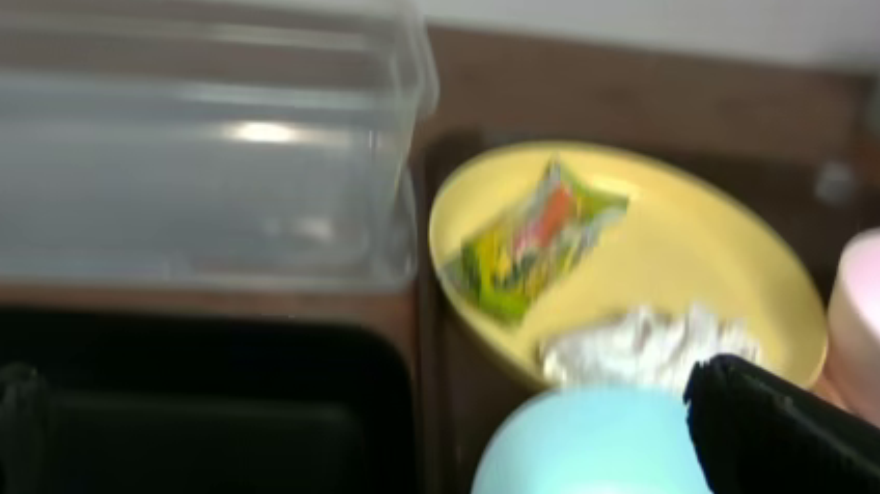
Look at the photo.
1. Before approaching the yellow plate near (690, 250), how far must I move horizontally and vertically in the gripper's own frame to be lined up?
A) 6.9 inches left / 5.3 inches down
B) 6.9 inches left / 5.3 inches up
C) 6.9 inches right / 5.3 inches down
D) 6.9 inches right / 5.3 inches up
C
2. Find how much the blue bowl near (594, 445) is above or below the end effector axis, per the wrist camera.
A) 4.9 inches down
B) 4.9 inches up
A
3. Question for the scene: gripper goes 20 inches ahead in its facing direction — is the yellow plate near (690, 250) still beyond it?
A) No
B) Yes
A
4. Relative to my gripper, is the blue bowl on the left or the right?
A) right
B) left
A
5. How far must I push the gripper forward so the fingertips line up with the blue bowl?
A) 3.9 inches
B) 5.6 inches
A
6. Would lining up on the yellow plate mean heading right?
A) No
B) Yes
B
